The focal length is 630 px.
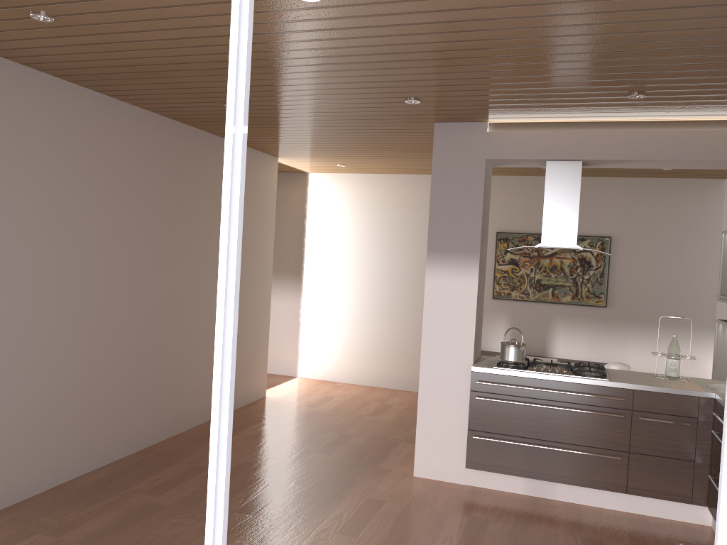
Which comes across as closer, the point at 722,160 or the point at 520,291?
the point at 722,160

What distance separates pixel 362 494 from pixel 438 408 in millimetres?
860

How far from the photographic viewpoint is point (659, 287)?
6.95 m

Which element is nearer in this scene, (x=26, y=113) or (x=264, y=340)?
(x=26, y=113)

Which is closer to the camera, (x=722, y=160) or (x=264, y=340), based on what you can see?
(x=722, y=160)

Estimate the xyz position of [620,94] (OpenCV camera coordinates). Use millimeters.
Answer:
(1504, -1043, 3679)

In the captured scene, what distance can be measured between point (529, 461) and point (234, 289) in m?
3.60

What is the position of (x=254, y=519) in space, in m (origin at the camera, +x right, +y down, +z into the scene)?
(-0.67, 1.53, 3.90)

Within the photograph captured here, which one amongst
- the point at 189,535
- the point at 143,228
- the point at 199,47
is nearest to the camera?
the point at 199,47

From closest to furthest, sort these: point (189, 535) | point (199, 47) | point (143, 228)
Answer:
point (199, 47)
point (189, 535)
point (143, 228)

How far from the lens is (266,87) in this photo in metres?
3.99

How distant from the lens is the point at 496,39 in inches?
114

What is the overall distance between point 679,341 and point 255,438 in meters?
4.67

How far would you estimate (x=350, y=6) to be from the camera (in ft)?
8.54

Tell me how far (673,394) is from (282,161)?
483 centimetres

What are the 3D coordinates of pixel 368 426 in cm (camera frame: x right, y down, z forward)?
(5, 151, 614)

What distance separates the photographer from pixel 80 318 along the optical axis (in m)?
4.36

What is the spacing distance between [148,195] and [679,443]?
13.9 ft

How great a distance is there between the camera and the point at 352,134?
5.41m

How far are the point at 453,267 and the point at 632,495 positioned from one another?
2.01 metres

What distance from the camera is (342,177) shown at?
26.6ft

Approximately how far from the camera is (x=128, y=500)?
161 inches

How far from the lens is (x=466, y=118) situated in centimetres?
456
